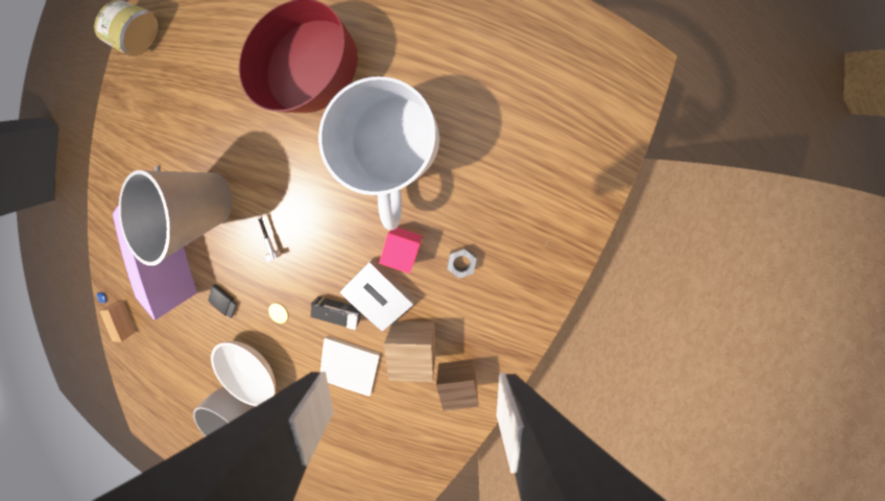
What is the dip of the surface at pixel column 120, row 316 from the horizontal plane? Approximately 90 deg.
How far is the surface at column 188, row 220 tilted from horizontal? Approximately 83 deg.
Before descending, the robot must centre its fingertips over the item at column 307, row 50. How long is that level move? Approximately 21.8 cm.
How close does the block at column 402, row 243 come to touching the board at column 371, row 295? Approximately 1.2 cm.
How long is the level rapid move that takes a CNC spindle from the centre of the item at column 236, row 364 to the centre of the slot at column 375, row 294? Approximately 23.2 cm.
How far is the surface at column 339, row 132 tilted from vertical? Approximately 1 deg.
